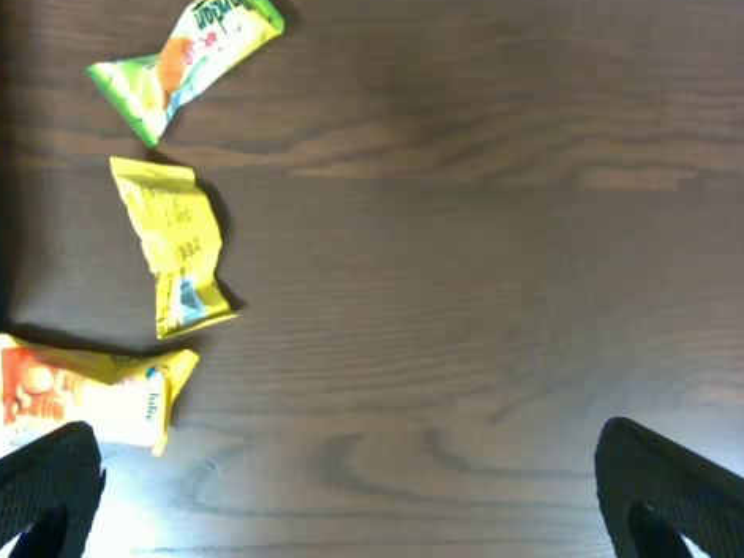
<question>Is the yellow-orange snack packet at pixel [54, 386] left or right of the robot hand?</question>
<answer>left</answer>
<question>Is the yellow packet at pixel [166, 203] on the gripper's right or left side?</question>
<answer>left</answer>
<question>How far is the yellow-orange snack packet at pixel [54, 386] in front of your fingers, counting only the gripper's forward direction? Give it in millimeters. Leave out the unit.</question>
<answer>161</answer>
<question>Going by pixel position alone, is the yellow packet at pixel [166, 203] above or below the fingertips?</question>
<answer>above</answer>
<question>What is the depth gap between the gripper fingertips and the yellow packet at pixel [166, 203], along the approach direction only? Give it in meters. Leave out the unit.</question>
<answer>0.223</answer>
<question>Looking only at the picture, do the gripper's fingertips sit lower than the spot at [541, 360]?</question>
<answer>yes</answer>
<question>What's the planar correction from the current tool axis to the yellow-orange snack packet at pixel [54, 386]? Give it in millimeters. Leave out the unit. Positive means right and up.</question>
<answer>-161, -107</answer>
